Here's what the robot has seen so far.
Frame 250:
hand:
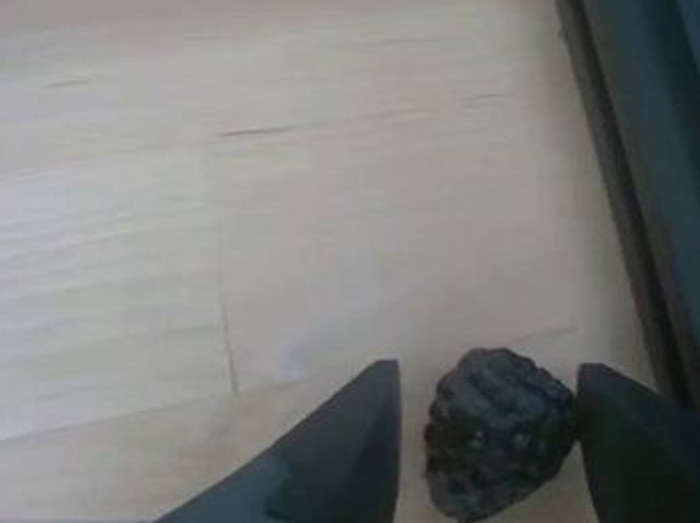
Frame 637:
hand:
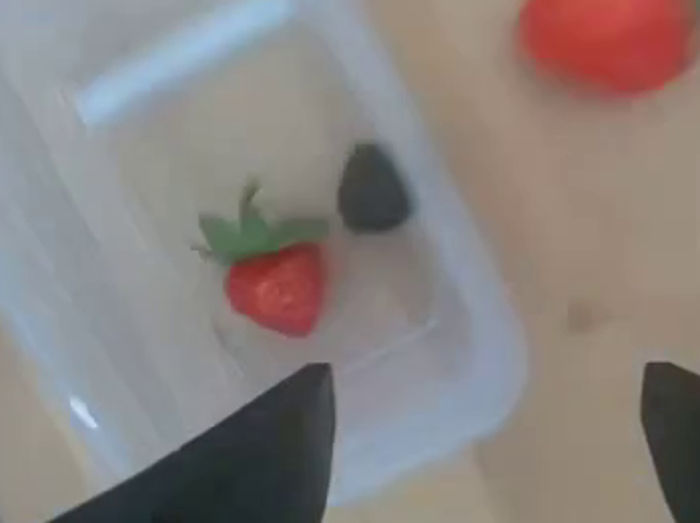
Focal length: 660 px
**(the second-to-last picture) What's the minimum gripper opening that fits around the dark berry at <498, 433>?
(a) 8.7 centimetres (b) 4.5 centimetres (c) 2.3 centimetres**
(c) 2.3 centimetres

